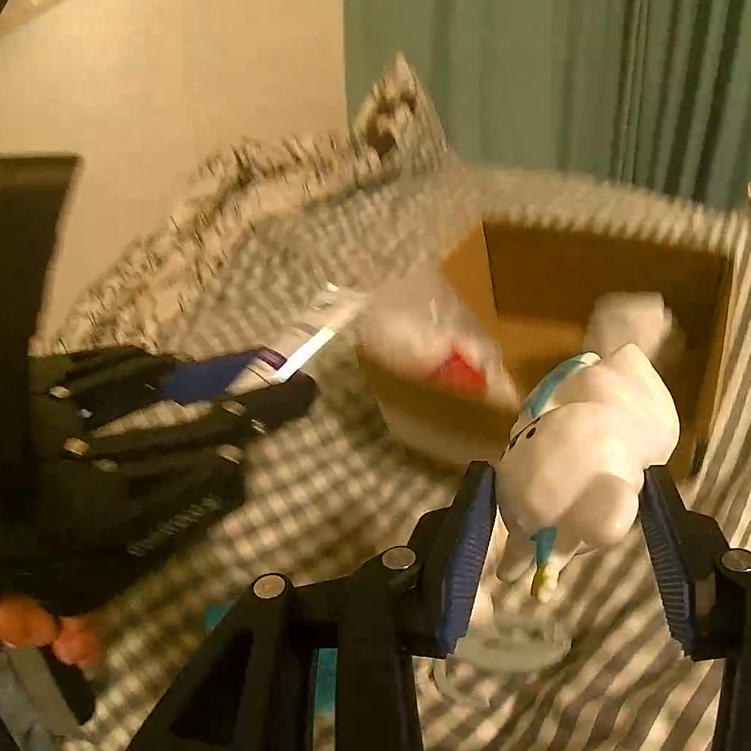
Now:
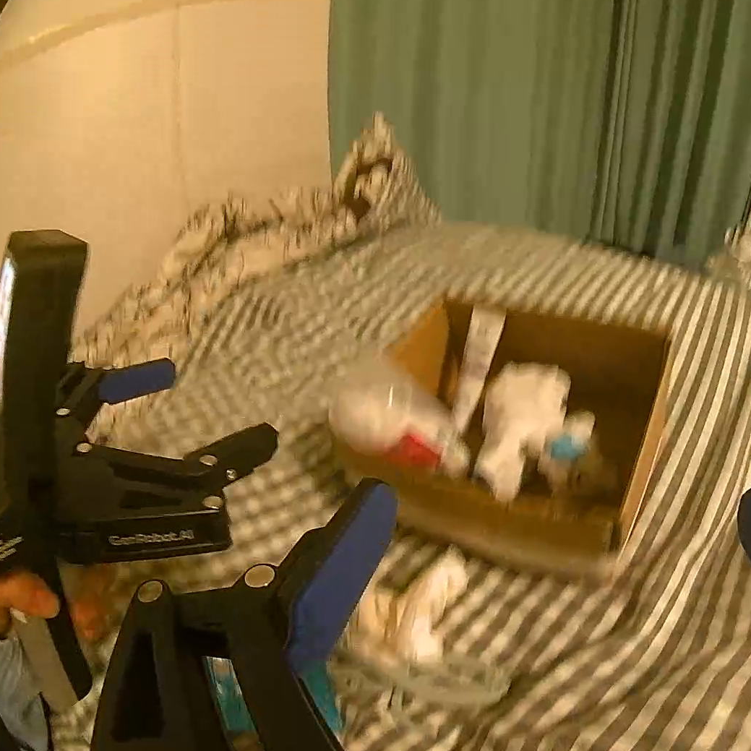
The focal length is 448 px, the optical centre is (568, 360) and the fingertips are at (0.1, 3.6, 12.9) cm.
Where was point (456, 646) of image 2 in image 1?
[507, 601]
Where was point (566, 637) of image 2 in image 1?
[633, 583]
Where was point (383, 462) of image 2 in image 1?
[423, 387]
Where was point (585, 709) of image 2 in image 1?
[665, 665]
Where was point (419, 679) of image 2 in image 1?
[466, 642]
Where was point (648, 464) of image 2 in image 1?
[717, 386]
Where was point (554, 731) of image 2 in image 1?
[635, 694]
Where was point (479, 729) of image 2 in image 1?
[540, 697]
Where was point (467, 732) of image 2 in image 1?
[524, 701]
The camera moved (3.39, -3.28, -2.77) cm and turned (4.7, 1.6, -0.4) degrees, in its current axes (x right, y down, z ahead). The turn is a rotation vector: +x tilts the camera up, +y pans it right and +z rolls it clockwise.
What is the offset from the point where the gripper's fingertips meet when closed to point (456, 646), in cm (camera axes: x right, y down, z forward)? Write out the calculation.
Match in image 1: (507, 601)
Lens distortion: too large to triangulate
Depth by eye ≈ 26.2 cm
Right of the camera ≈ -7.9 cm
Down from the camera ≈ 20.3 cm
From the fingertips = (right, down, depth) - fingertips = (-7.9, 20.3, 26.2) - (0.1, 3.6, 12.9) = (-8.0, 16.7, 13.3) cm
Between the fingers? no
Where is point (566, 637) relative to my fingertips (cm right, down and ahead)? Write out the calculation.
Match in image 1: (633, 583)
Lens distortion: too large to triangulate
Depth by eye ≈ 26.7 cm
Right of the camera ≈ -0.1 cm
Down from the camera ≈ 19.2 cm
From the fingertips = (right, down, depth) - fingertips = (-0.1, 19.2, 26.7) - (0.1, 3.6, 12.9) = (-0.2, 15.6, 13.8) cm
Between the fingers? no
